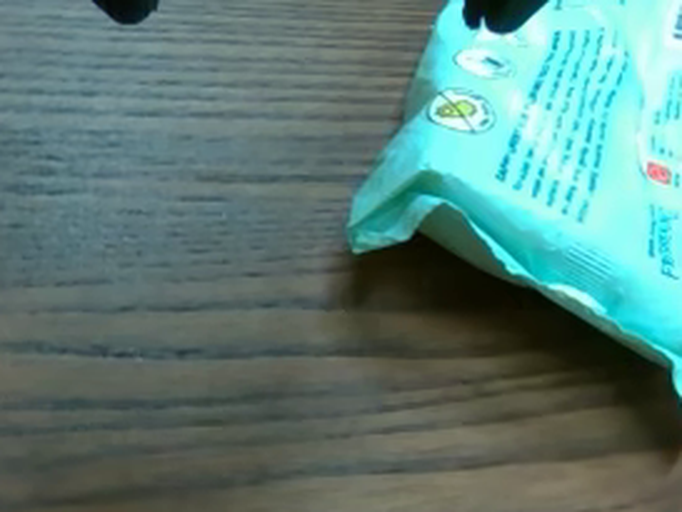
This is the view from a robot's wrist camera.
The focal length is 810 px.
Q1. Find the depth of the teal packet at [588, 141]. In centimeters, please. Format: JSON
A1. {"result_cm": 15.3}

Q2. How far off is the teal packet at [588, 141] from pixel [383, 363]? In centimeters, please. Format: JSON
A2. {"result_cm": 5.6}

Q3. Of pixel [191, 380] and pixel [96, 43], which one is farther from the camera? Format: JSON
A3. {"result": "pixel [96, 43]"}

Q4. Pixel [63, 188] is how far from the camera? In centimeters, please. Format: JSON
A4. {"result_cm": 15.3}

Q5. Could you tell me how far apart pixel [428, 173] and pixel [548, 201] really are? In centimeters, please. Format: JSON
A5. {"result_cm": 2.1}

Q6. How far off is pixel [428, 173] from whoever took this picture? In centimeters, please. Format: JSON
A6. {"result_cm": 13.9}

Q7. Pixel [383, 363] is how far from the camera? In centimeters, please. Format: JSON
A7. {"result_cm": 15.1}

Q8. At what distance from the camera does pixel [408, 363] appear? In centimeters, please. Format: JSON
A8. {"result_cm": 15.3}

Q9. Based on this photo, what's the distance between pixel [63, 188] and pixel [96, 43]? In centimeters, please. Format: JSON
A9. {"result_cm": 3.8}

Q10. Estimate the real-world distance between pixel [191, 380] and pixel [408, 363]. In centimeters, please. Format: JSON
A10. {"result_cm": 4.1}

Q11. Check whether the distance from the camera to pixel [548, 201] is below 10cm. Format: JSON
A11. {"result": false}

